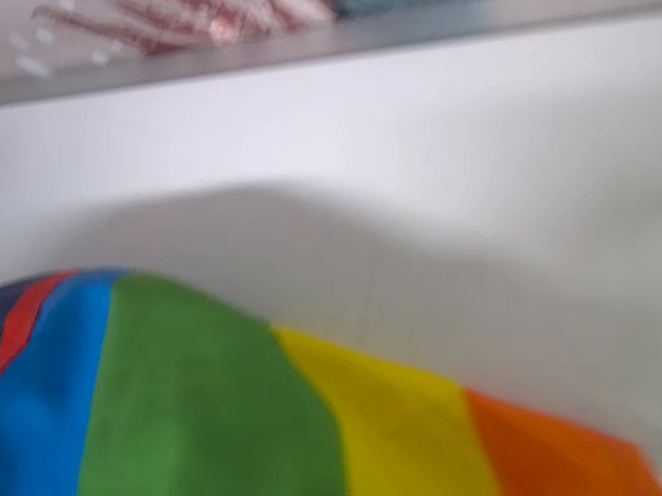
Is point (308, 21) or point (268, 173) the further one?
point (308, 21)

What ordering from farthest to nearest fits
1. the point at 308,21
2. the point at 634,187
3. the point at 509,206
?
the point at 308,21 → the point at 509,206 → the point at 634,187

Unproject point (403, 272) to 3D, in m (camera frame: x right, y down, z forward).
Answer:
(0.031, 0.010, 0.187)

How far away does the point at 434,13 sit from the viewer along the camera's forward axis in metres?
0.240

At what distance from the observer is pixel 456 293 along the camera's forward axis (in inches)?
6.73

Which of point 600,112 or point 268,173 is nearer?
point 600,112

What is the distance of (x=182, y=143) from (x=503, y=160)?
0.188 metres

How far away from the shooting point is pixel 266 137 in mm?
254

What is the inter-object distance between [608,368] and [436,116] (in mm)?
122

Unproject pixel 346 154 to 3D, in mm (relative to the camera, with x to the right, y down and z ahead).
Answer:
(10, -41, 222)

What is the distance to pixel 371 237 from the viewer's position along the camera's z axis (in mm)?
201

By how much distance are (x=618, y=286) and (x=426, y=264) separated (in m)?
0.074

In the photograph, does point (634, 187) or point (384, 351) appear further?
point (384, 351)

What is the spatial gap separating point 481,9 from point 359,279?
5.56 inches

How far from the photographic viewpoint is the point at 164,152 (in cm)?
29.5

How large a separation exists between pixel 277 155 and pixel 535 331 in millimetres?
154

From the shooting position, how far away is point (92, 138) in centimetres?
33.9

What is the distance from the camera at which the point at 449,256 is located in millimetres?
177

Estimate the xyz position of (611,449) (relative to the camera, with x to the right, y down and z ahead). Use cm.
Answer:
(8.8, 6.0, 12.4)

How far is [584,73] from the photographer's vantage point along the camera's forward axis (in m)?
0.167

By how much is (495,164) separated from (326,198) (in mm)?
81

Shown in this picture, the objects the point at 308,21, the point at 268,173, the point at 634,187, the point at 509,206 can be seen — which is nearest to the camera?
the point at 634,187

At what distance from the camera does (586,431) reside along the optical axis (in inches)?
5.13
